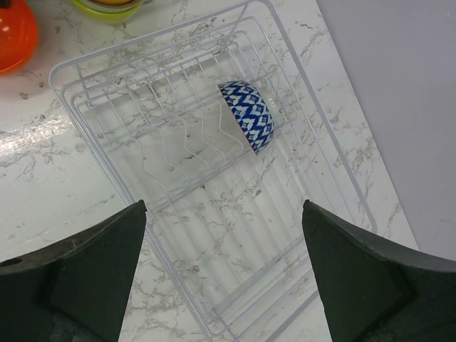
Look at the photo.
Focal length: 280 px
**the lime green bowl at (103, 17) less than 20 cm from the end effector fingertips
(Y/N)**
N

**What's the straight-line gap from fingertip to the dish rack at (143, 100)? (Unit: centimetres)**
32.4 cm

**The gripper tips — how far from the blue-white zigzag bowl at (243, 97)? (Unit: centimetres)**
23.5 cm

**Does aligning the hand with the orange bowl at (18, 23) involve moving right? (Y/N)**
N

